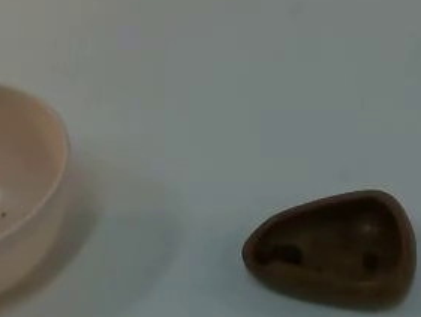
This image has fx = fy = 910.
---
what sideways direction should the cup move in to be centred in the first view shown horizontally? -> Left.
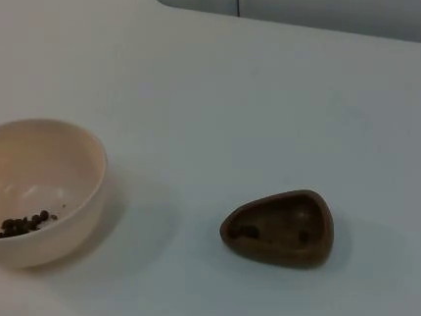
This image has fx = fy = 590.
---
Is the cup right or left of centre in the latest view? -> Right.
